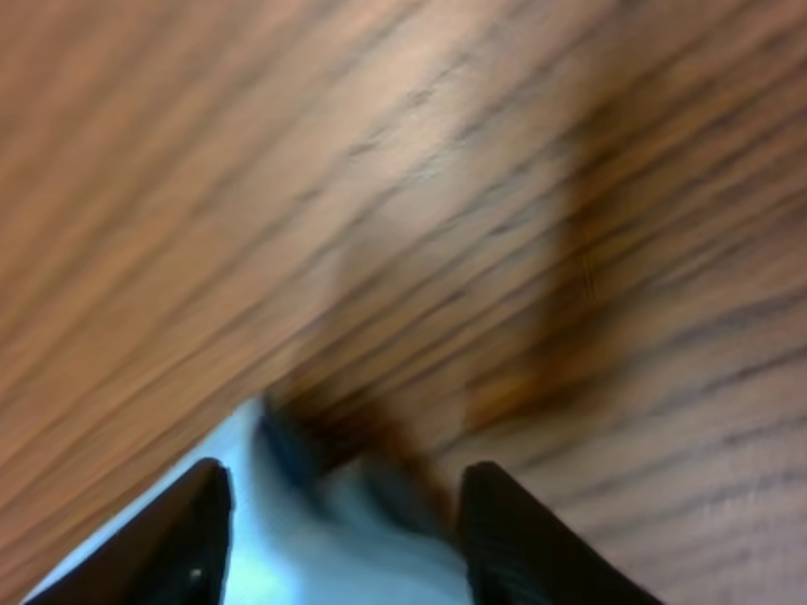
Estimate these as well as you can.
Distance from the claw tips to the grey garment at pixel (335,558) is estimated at 25 mm.
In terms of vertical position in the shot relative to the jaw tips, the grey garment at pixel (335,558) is further down.
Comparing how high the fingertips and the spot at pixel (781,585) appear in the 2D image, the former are higher.
